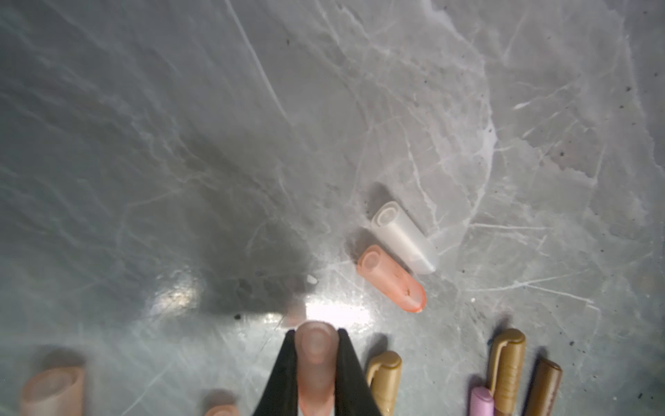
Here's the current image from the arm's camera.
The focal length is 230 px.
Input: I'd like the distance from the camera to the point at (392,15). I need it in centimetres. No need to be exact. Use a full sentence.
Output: The point at (392,15) lies at roughly 10 cm from the camera.
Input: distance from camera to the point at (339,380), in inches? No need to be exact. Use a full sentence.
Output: Seen from the camera, the point at (339,380) lies at a depth of 3 in.
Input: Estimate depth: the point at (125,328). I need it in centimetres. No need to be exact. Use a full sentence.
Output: From the viewpoint of this photo, the point at (125,328) is 9 cm away.
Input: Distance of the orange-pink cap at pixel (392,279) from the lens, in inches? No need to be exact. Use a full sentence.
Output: The distance between the lens and the orange-pink cap at pixel (392,279) is 4 in.
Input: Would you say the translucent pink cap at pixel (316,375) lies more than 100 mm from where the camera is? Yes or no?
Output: No.
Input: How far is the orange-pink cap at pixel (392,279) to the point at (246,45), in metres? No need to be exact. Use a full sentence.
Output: The actual distance between the orange-pink cap at pixel (392,279) and the point at (246,45) is close to 0.11 m.
